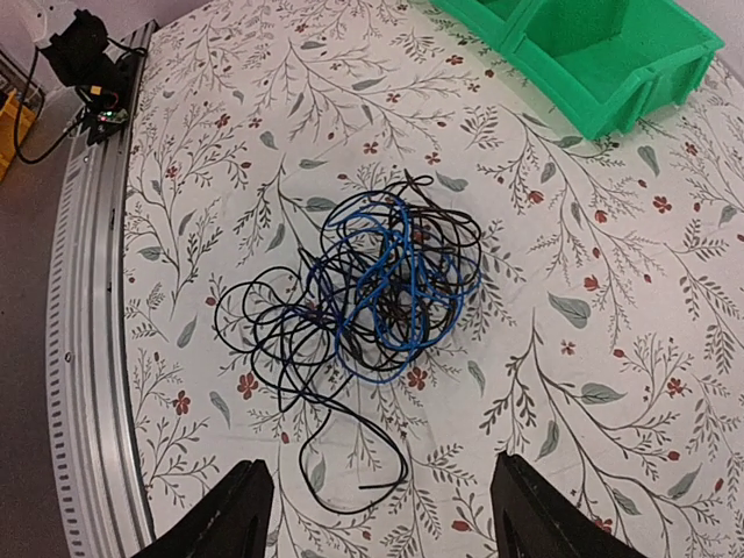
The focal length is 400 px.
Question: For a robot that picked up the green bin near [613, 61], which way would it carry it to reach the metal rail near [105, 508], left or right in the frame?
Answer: left

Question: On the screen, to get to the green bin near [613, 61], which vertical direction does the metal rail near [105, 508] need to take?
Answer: up

